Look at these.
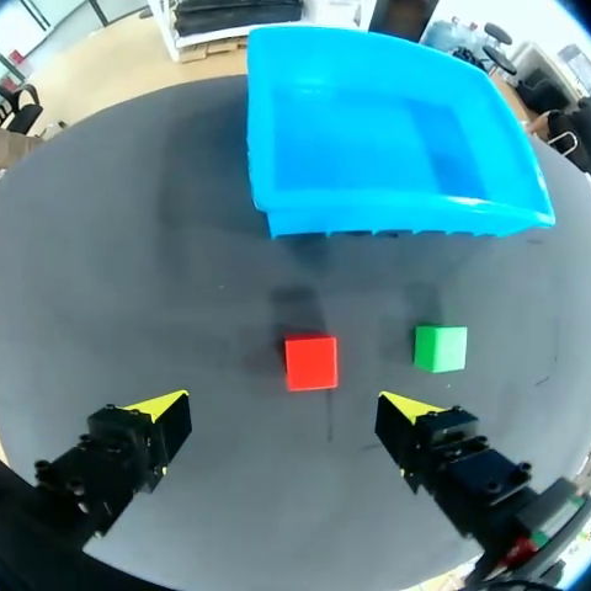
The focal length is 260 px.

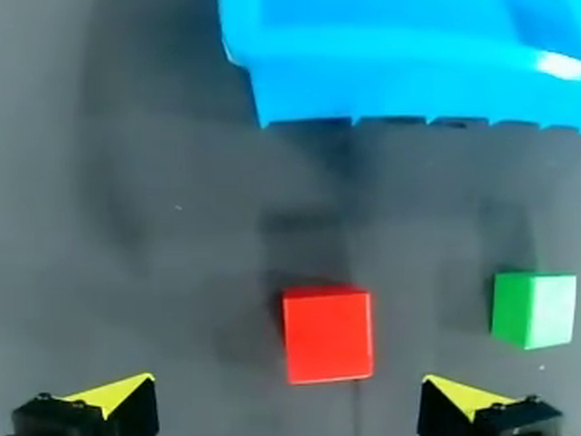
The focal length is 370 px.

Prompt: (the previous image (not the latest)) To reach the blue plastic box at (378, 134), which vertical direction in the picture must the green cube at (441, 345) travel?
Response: Up.

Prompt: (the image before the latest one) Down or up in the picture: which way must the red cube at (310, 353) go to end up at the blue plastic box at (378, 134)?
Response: Up.

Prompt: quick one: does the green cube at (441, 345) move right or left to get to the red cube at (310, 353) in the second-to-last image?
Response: Left.

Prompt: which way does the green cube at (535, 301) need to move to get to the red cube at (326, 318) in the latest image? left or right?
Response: Left.

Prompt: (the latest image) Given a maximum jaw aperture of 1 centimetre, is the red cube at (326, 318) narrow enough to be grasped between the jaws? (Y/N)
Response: N.

